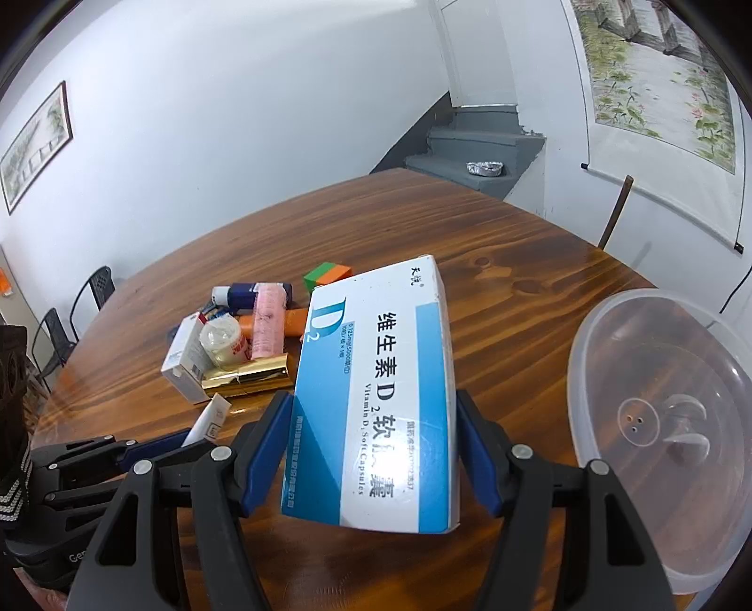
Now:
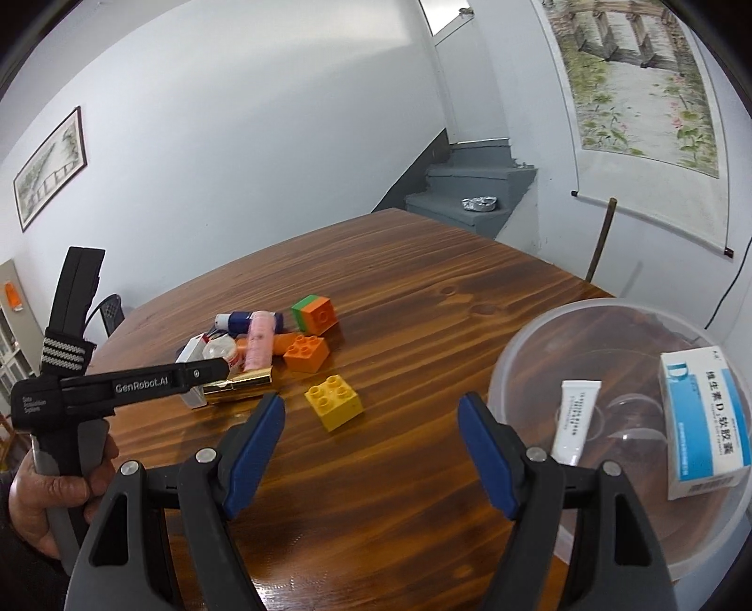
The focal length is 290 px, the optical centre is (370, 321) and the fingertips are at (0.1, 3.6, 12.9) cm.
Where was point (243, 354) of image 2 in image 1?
[248, 335]
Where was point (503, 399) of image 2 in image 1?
[586, 396]
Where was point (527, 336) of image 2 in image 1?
[592, 321]
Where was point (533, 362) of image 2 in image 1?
[597, 351]
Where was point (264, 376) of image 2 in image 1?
[279, 367]
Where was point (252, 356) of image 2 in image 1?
[261, 340]
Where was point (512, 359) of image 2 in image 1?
[584, 347]
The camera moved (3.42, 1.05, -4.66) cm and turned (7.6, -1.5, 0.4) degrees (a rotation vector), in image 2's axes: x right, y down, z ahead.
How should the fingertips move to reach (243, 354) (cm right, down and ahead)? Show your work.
Match in image 1: (248, 335)
Lens distortion: too large to triangulate
Depth ≈ 28.8 cm
Right of the camera ≈ -13.6 cm
Down from the camera ≈ 3.5 cm
Offset = (right, down, depth) - fingertips = (-13.6, 3.5, 28.8) - (0.1, 3.6, 12.9) = (-13.7, -0.1, 15.9) cm
Between the fingers? no
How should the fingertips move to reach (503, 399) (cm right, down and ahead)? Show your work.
Match in image 1: (586, 396)
Lens distortion: too large to triangulate
Depth ≈ 14.3 cm
Right of the camera ≈ 7.3 cm
Down from the camera ≈ 4.3 cm
Offset = (right, down, depth) - fingertips = (7.3, 4.3, 14.3) - (0.1, 3.6, 12.9) = (7.2, 0.7, 1.4) cm
Between the fingers? no
